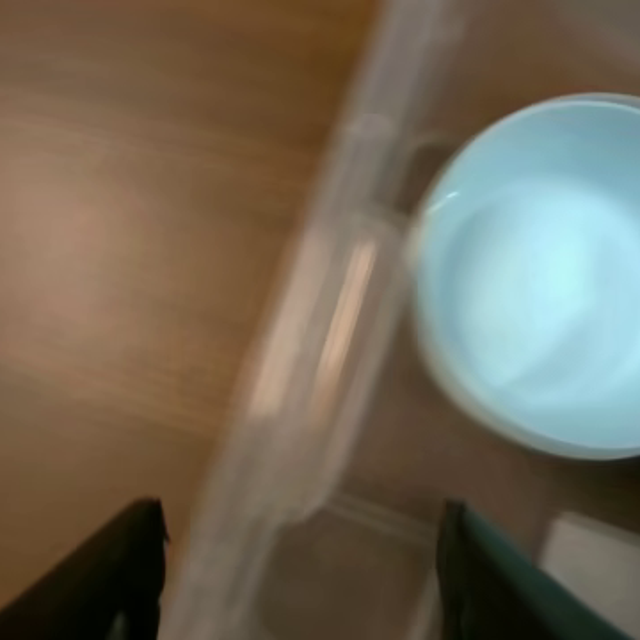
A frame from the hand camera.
Input: Is the gripper more to the left than the container near [349, 452] is?
a) Yes
b) No
Output: a) Yes
Input: Would you say the light blue bowl near [601, 272] is less than 30 cm from the gripper's fingertips?
a) No
b) Yes
Output: b) Yes
Input: How much does the wrist need to advance for the fingertips to be even with the container near [349, 452]?
a) 36.0 cm
b) 13.2 cm
c) 21.8 cm
Output: b) 13.2 cm
